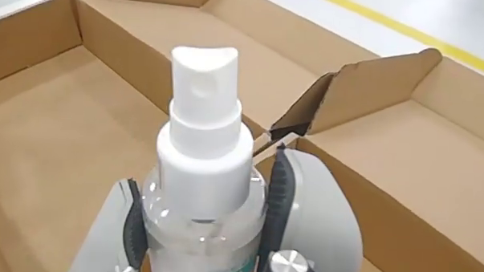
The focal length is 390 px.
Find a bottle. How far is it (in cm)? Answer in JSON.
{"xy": [203, 198], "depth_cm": 10.0}
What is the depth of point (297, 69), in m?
0.454
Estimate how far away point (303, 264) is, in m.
0.090
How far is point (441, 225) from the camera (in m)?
0.240
